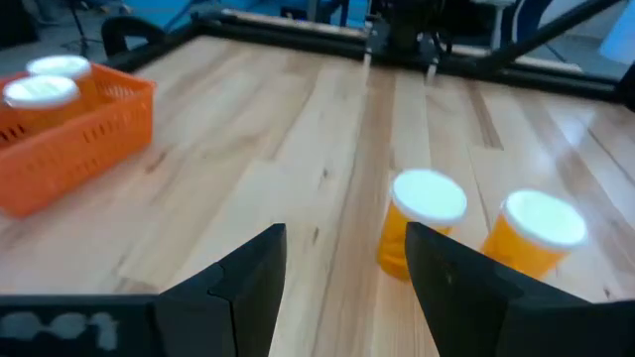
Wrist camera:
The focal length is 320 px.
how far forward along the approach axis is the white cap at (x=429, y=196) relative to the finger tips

79 mm in the pointing direction.

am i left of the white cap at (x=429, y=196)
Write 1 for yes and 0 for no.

1

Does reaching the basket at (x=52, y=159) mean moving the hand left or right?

Pretty sure it's left.

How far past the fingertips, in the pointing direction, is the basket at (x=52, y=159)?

123 mm along the approach axis.

